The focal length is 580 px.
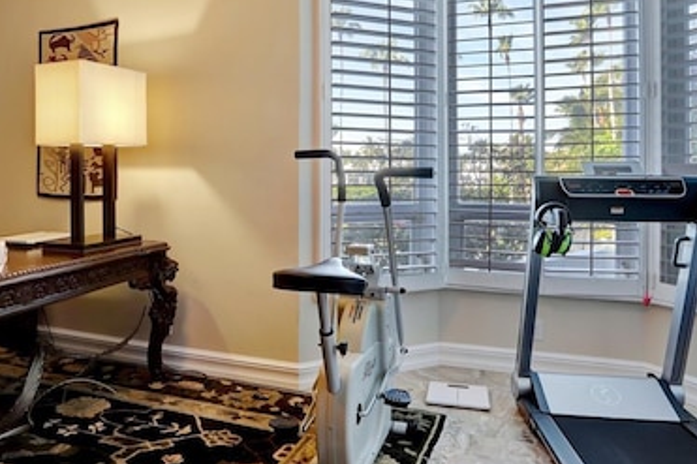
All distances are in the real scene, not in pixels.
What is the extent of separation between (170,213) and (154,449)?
4.06ft

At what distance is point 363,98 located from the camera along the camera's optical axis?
9.53 ft

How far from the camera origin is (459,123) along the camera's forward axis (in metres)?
3.13

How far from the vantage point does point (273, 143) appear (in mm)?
2765

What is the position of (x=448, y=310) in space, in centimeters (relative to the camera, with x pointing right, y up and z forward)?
(51, -41, 327)

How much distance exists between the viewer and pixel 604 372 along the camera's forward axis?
3111 mm

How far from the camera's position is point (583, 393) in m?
2.67

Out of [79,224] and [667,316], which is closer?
[79,224]

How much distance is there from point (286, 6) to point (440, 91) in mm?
942

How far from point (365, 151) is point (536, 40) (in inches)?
40.4

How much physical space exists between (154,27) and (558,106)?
2106mm

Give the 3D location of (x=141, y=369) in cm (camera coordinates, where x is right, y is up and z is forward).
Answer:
(-108, -71, 300)

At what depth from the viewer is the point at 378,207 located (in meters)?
3.01

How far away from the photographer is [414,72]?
3038mm

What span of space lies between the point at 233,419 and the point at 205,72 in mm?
1642

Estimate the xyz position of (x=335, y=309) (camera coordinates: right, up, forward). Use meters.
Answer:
(-0.06, -0.26, 2.09)

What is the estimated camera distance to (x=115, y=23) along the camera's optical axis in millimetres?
2938

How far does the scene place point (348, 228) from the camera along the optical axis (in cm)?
295

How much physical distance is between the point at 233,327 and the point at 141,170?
97 centimetres

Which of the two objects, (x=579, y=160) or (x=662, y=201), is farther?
(x=579, y=160)

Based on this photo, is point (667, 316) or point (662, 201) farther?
point (667, 316)
